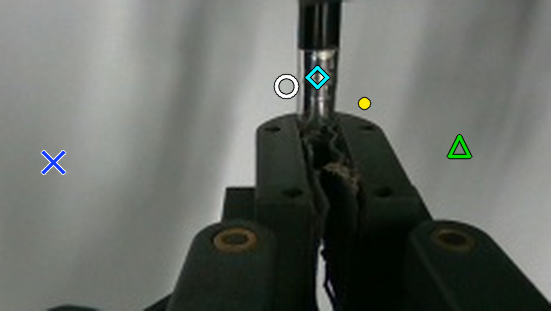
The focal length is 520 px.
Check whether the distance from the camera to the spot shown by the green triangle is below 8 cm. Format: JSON {"answer": false}
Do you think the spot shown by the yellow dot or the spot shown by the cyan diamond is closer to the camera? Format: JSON {"answer": "spot shown by the cyan diamond"}
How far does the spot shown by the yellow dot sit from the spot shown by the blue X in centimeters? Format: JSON {"answer_cm": 10}
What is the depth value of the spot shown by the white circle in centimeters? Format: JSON {"answer_cm": 16}
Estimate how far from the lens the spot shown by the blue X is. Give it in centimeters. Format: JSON {"answer_cm": 16}
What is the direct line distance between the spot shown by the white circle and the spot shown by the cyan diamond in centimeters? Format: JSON {"answer_cm": 7}
